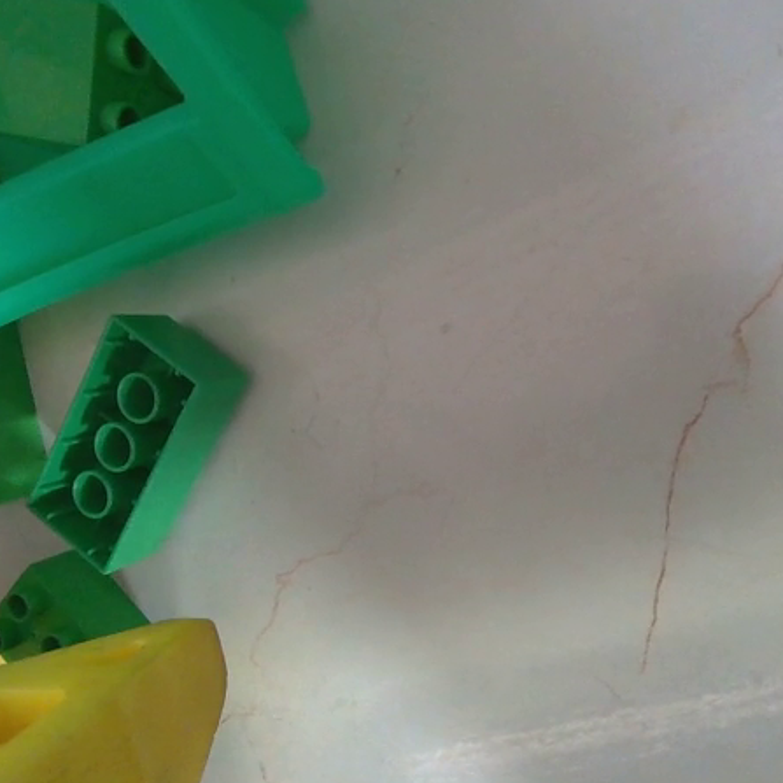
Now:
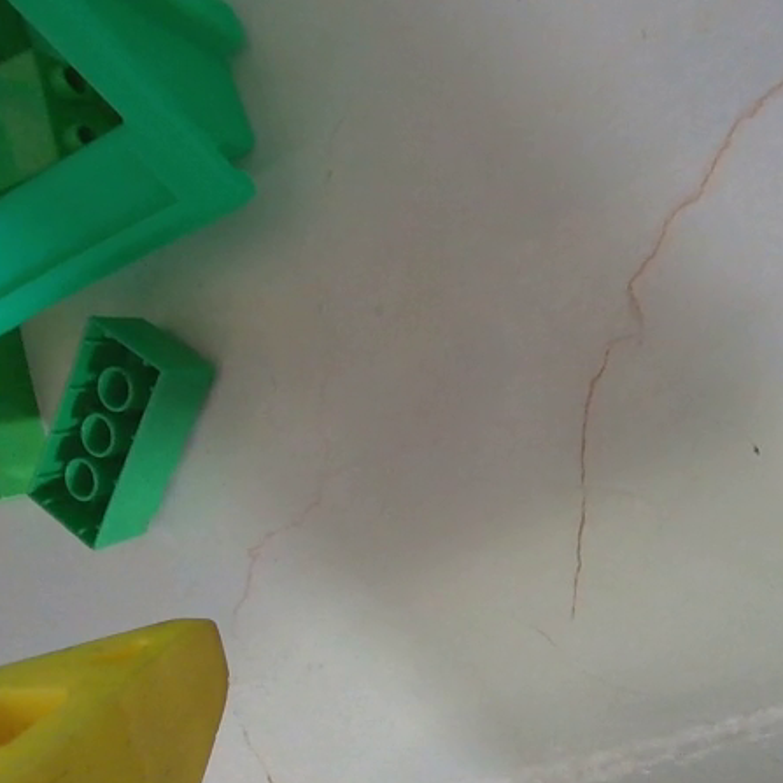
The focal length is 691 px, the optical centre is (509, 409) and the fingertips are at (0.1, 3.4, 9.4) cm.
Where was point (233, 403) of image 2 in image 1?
[268, 418]
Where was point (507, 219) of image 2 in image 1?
[605, 241]
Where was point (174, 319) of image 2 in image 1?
[201, 319]
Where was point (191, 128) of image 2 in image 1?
[264, 116]
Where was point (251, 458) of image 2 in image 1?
[285, 478]
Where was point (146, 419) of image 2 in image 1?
[174, 435]
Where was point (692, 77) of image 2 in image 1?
out of view
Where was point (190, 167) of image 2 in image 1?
[256, 159]
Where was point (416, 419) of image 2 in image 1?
[481, 450]
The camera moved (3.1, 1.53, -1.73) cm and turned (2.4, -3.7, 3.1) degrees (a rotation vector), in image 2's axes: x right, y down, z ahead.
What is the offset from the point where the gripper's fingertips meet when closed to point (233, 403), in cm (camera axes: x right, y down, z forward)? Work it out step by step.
In image 1: (268, 418)
Lens distortion: small
Without the rotation = (268, 418) rotated by (-2.4, 3.7, -3.1) degrees = (318, 458)
Shift in x = 318 − 233 = 85 px
Pixels from centre = 318 − 509 = -191 px
Depth = (focal length × move right − pixels from centre × move ahead) / shift = (691 × 3.1 − (-191) × (-1.73)) / 85 = (2142.1 − 330.43) / 85 = 1811.67 / 85 = 21.3 cm
Right of the camera = (x − centre x) × depth / focal length = (233 − 509) × 21.3 / 691 = -8.5 cm
Down from the camera = (y − centre y) × depth / focal length = (403 − 409) × 21.3 / 691 = -0.2 cm
Offset = (right, down, depth) − fingertips = (-8.5, -0.2, 21.3) − (0.1, 3.4, 9.4) = (-8.6, -3.6, 11.9) cm
Between the fingers? no
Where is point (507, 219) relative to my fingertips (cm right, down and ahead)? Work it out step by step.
In image 1: (605, 241)
Lens distortion: small
Without the rotation = (605, 241) rotated by (-2.4, 3.7, -3.1) degrees = (641, 264)
Shift in x = 641 − 507 = 134 px
Pixels from centre = 641 − 509 = 132 px
Depth = (focal length × move right − pixels from centre × move ahead) / shift = (691 × 3.1 − 132 × (-1.73)) / 134 = (2142.1 − (-228.36)) / 134 = 2370.46 / 134 = 17.7 cm
Right of the camera = (x − centre x) × depth / focal length = (507 − 509) × 17.7 / 691 = -0.1 cm
Down from the camera = (y − centre y) × depth / focal length = (219 − 409) × 17.7 / 691 = -4.9 cm
Offset = (right, down, depth) − fingertips = (-0.1, -4.9, 17.7) − (0.1, 3.4, 9.4) = (-0.2, -8.3, 8.3) cm
Between the fingers? no
